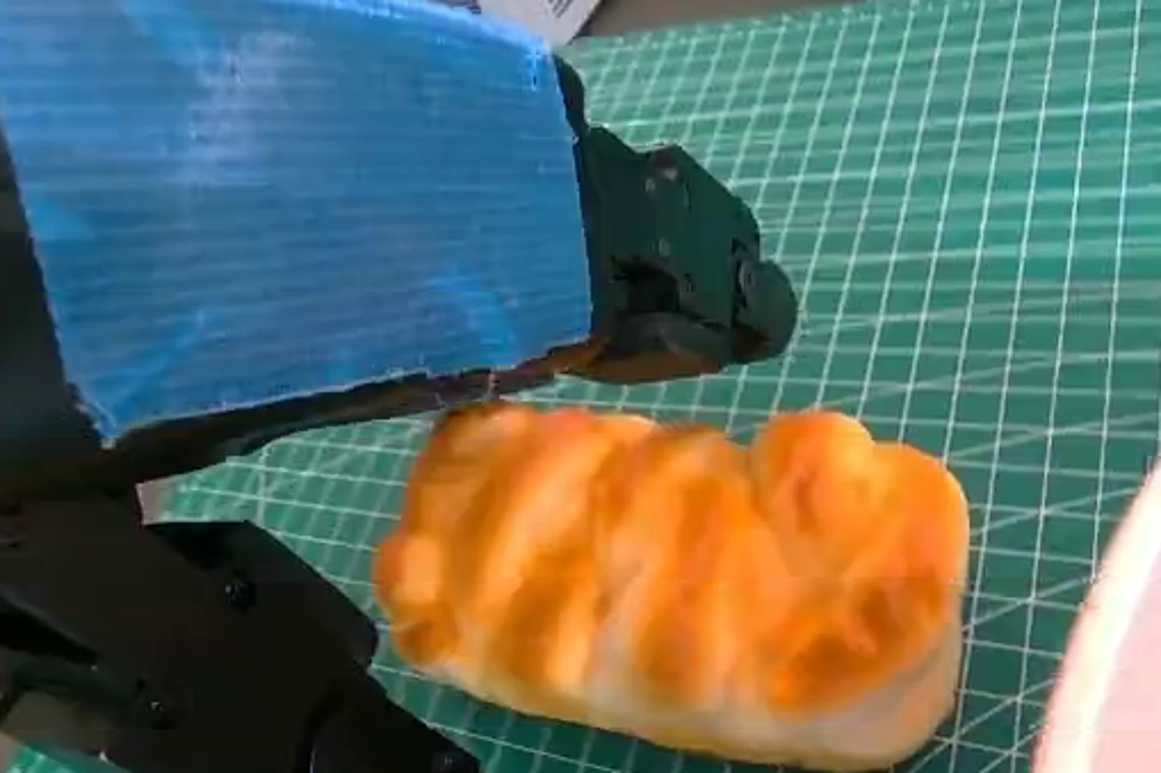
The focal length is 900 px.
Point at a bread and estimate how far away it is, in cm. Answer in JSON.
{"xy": [678, 589], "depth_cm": 14.4}
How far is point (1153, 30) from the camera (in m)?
0.222
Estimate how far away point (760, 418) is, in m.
0.204
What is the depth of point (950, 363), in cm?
19.4
